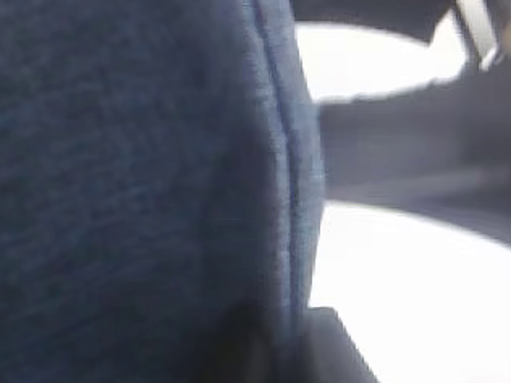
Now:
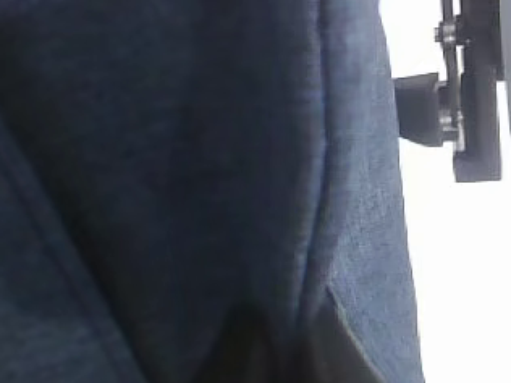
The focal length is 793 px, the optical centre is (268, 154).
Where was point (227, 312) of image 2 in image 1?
on the gripper
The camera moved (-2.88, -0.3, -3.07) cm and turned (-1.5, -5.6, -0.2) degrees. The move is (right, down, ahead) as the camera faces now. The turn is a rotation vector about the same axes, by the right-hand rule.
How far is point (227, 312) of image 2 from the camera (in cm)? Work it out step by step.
Same point in image 1: it moves with the camera, so can't triangulate
Estimated depth: about 11.3 cm
